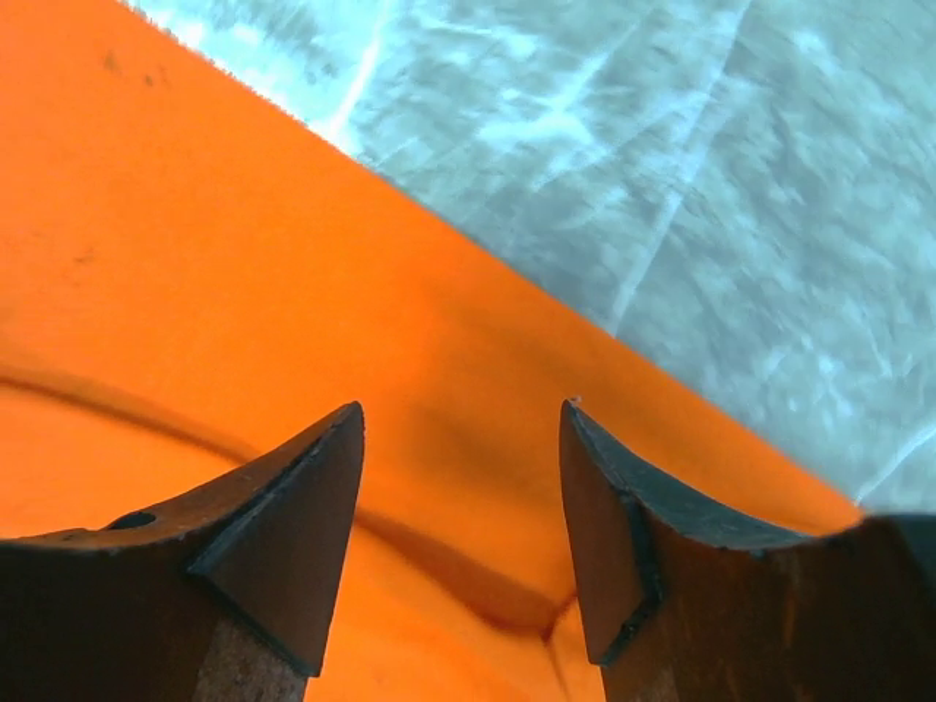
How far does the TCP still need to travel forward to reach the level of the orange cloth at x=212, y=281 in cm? 4.2 centimeters
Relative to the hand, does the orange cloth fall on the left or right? Left
